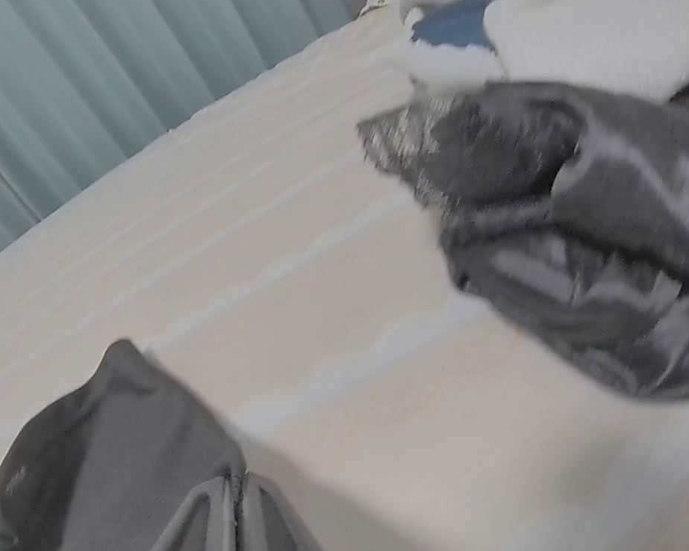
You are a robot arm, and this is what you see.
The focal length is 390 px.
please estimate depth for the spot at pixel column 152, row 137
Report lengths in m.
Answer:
1.143 meters
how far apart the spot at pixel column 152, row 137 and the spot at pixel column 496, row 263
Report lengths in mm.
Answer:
1315 millimeters
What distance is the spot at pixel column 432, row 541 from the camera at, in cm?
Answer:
8.1 centimeters
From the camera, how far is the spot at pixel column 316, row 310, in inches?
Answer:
6.1 inches
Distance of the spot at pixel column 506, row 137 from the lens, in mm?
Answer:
100 millimeters
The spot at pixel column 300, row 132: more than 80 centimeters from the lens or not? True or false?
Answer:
false
